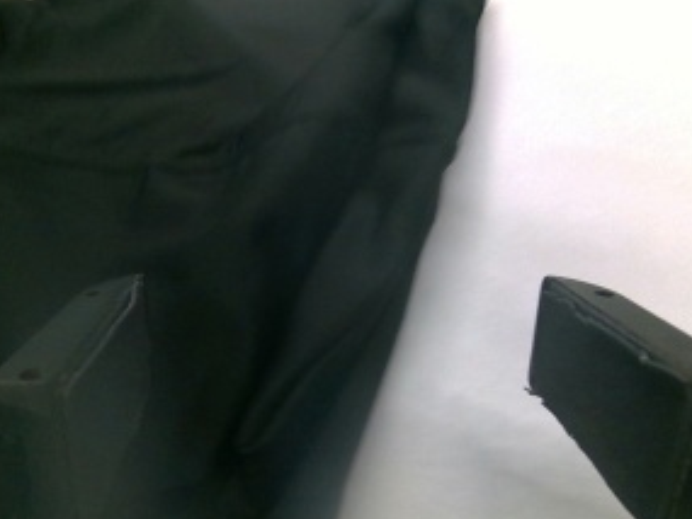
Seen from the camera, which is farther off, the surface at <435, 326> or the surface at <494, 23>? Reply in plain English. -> That would be the surface at <494, 23>.
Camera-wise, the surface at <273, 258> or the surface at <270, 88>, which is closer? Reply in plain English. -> The surface at <273, 258>, by the look of it.
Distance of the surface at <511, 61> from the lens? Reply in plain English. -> Estimated at 210 mm.
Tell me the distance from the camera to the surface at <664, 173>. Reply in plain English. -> Somewhere near 172 mm.
